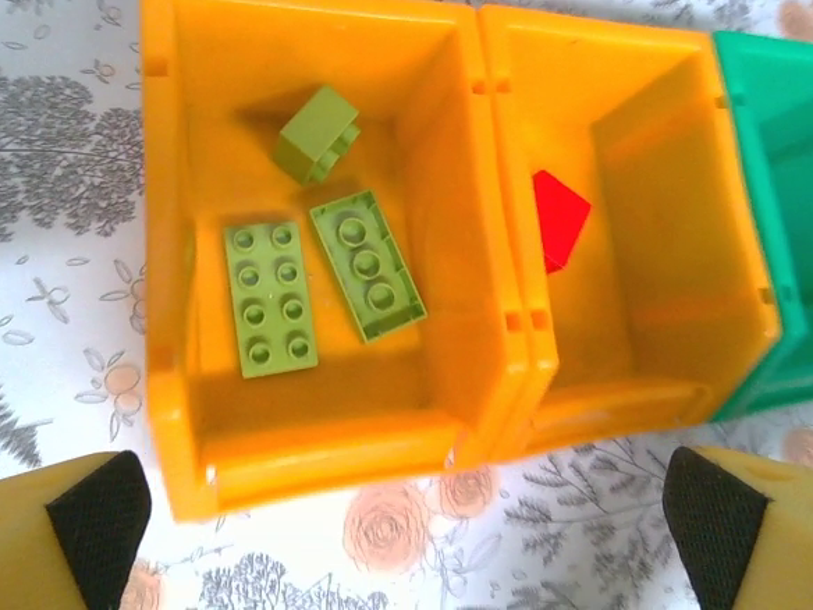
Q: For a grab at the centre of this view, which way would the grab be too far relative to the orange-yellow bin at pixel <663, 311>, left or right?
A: Left
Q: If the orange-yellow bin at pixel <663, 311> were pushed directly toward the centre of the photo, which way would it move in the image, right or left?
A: Left
